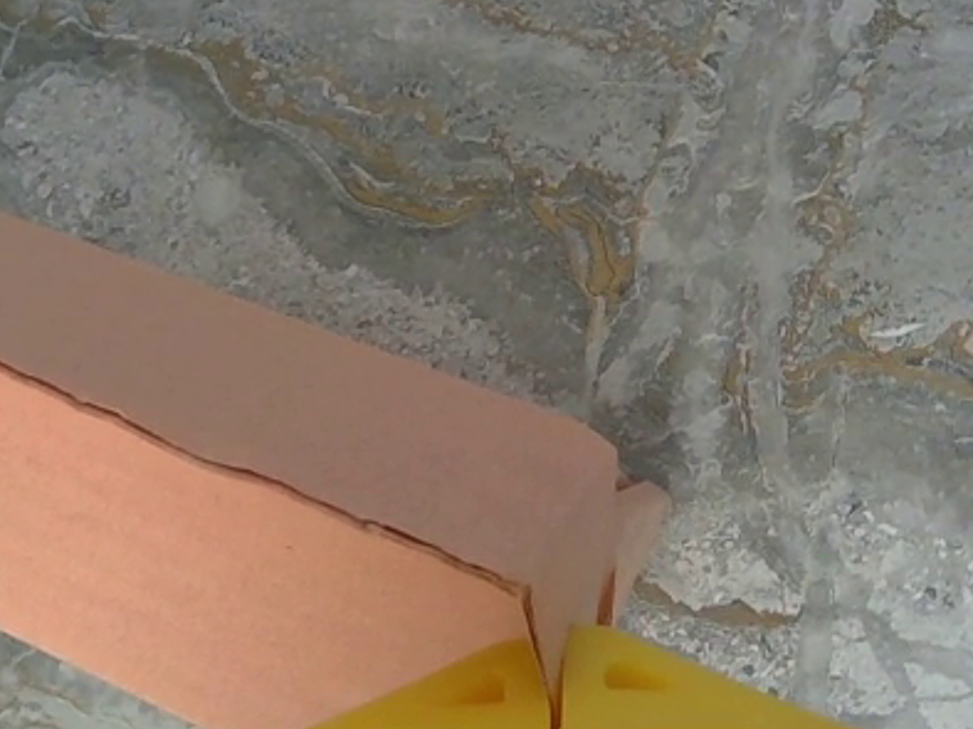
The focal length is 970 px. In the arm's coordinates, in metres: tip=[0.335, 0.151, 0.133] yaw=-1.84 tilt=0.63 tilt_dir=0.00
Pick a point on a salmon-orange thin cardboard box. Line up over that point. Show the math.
Salmon-orange thin cardboard box: pixel (240, 512)
Spot straight below the gripper: (656, 565)
Error right in the picture ≈ -0.036 m
Error up in the picture ≈ 0.017 m
Picture right, in the arm's axes = (cos(yaw), sin(yaw)) = (cos(-1.84), sin(-1.84)) = (-0.266, -0.964)
Picture up, in the arm's axes = (-sin(yaw), cos(yaw)) = (0.964, -0.266)
Move = error right × picture right + error up × picture up = -0.036 × (-0.266, -0.964) + 0.017 × (0.964, -0.266) = (0.026, 0.030) m
New position = tip + move = (0.335, 0.151) + (0.026, 0.030) = (0.361, 0.181) m
Length of the move = √(0.026² + 0.030²) = 0.040 m
Lined up before moving (within 0.02 m)? 0.040 ≥ 0.02, so no
